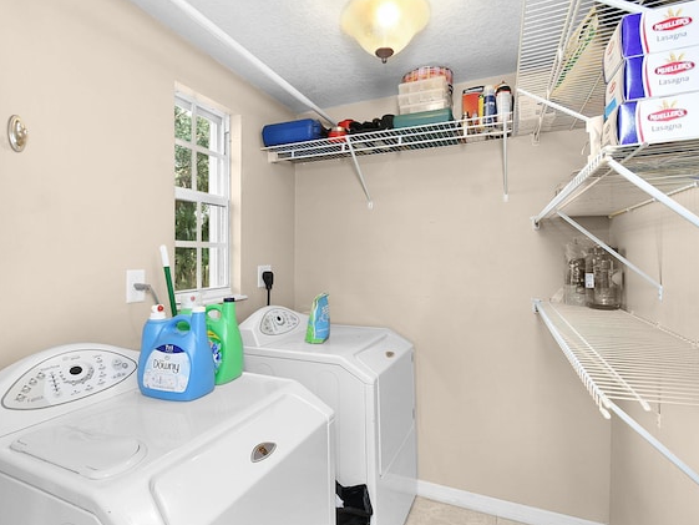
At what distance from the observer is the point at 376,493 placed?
1771 mm

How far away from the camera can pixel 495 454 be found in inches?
93.3

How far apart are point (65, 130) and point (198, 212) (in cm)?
82

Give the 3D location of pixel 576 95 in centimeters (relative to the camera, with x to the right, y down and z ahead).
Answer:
(87, -64, 156)

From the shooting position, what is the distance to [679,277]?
4.27 ft

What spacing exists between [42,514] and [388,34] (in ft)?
5.85

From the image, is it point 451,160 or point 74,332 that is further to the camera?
point 451,160

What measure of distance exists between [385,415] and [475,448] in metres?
0.86

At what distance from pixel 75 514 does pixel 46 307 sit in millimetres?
823

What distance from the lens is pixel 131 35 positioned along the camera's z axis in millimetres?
1611

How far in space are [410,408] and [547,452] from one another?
0.78 m

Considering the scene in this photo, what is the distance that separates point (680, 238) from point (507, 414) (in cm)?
143

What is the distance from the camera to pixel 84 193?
143 cm

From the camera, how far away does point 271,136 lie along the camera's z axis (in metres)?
2.41

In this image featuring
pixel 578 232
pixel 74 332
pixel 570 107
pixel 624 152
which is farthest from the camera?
pixel 578 232

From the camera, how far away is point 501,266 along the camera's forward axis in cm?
236

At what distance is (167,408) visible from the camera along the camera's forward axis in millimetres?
1165

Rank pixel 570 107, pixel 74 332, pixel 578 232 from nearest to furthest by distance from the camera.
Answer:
pixel 74 332 → pixel 570 107 → pixel 578 232

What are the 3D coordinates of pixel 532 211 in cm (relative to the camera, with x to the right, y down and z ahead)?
(103, -29, 230)

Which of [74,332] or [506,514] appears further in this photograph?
[506,514]

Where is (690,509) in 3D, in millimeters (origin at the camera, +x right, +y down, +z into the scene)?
(987, 716, 1202)

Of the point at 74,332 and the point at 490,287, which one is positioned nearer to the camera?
the point at 74,332

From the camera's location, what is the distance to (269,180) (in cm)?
257
